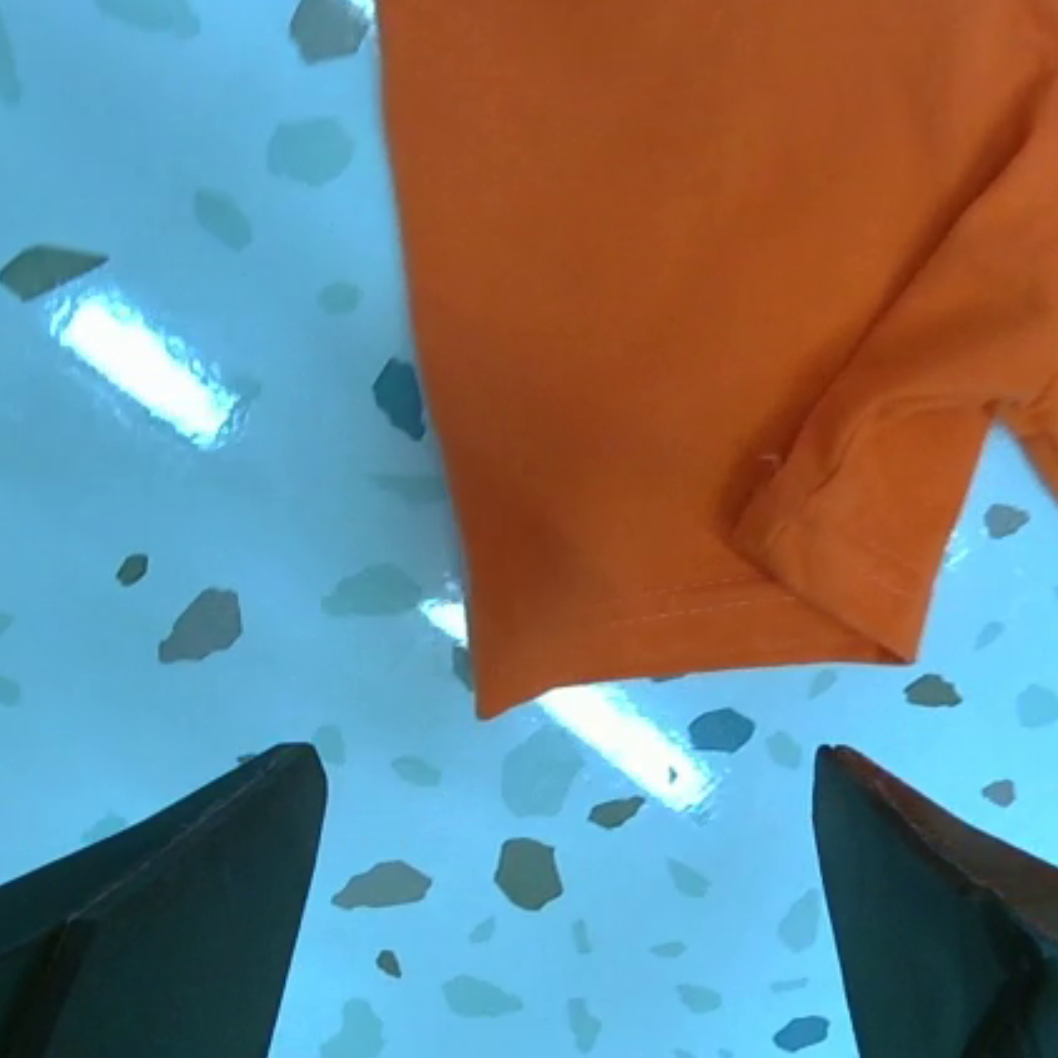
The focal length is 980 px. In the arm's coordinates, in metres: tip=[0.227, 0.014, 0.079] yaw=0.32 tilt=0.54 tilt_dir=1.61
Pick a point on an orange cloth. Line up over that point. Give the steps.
Orange cloth: at (748, 251)
Spot straight below the gripper: (523, 618)
Gap right in the picture ~ 0.046 m
Gap up in the picture ~ 0.075 m
Picture right, in the arm's axes = (cos(yaw), sin(yaw)) = (cos(0.32), sin(0.32)) = (0.949, 0.315)
Picture up, in the arm's axes = (-sin(yaw), cos(yaw)) = (-0.315, 0.949)
Move = gap right * picture right + gap up * picture up = 0.046 * (0.949, 0.315) + 0.075 * (-0.315, 0.949) = (0.020, 0.086) m
Goal = tip + move = (0.227, 0.014) + (0.020, 0.086) = (0.247, 0.100) m
Distance to move = sqrt(0.020**2 + 0.086**2) = 0.088 m
Lined up to begin with (within 0.02 m)? 0.088 >= 0.02, so no
